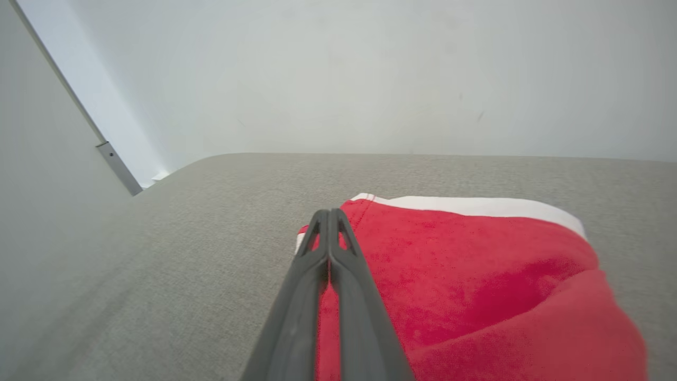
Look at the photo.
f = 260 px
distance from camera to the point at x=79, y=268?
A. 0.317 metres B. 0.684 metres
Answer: A.
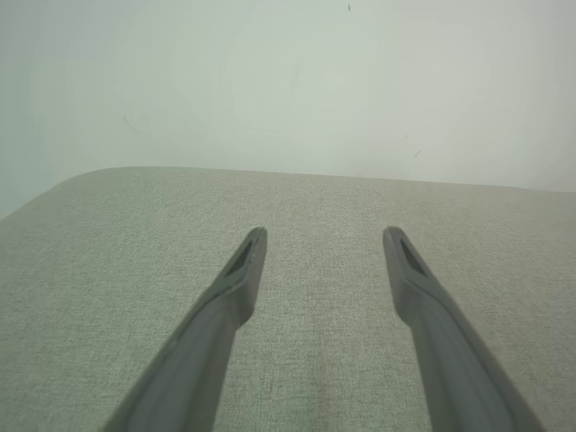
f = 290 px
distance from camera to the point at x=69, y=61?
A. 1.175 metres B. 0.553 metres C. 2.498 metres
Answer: B.
